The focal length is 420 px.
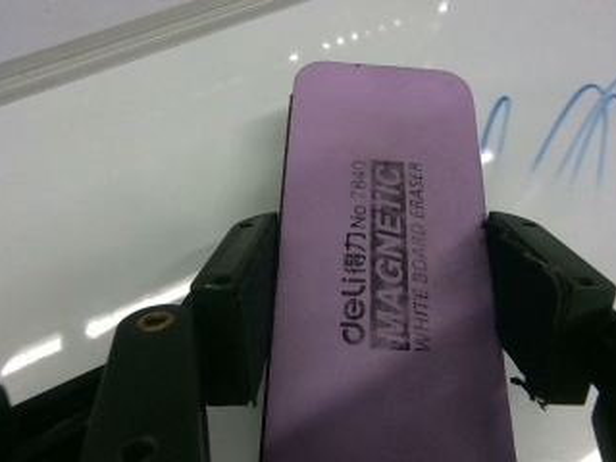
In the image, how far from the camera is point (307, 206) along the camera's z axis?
91 mm

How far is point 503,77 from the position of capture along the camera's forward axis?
0.15 meters

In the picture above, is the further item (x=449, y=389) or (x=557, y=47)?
(x=557, y=47)

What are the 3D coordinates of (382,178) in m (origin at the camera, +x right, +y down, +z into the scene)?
(0.017, -0.012, 0.094)

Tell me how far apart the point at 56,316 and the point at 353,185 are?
0.312 feet

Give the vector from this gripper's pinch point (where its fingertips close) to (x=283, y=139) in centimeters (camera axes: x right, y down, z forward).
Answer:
(-2.7, -3.9, 3.2)

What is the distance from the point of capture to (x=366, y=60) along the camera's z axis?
15.6 centimetres

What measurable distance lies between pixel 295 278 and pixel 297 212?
14 millimetres

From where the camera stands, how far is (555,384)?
0.222 feet

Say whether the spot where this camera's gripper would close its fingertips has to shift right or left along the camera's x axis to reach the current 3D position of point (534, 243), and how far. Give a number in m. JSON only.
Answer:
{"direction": "right", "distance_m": 0.024}

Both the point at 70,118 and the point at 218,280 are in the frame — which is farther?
the point at 70,118

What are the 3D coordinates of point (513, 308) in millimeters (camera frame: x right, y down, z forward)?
(40, 15, 78)

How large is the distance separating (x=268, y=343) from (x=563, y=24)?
171 mm

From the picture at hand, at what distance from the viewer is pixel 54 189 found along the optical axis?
141mm

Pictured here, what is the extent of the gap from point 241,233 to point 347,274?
0.02 metres

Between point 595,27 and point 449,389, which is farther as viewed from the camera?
point 595,27

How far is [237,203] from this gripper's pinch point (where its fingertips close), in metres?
0.05

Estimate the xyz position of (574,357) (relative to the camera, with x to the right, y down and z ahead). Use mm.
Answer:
(45, 21, 66)

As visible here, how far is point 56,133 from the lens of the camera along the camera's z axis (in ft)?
0.49

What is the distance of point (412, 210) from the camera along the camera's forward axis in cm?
9.1

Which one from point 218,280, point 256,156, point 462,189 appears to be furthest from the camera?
point 256,156

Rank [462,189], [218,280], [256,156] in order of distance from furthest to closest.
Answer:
1. [256,156]
2. [462,189]
3. [218,280]

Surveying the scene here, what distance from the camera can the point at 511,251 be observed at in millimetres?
78

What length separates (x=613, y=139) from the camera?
13.9cm

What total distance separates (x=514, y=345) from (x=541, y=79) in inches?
4.66

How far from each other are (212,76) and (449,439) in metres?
0.14

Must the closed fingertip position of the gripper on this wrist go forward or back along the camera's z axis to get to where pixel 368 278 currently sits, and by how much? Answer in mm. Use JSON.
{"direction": "back", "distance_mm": 27}
